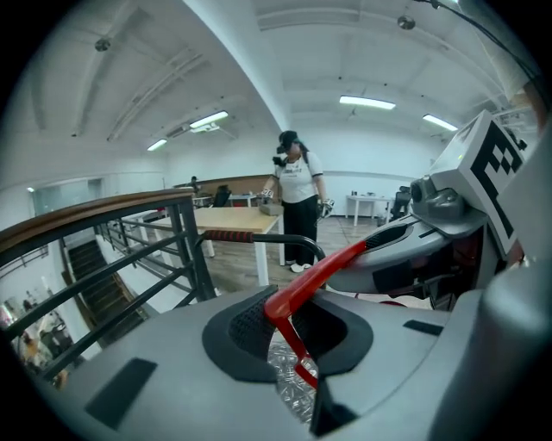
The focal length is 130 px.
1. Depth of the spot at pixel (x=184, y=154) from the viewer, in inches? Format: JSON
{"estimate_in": 171.1}
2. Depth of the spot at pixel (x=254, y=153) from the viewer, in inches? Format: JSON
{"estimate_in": 156.6}
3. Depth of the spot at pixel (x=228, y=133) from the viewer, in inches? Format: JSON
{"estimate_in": 135.6}
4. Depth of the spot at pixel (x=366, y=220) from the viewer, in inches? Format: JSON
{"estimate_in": 140.3}
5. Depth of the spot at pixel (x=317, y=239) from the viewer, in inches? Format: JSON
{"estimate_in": 94.4}
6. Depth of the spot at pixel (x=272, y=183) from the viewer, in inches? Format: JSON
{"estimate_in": 54.1}
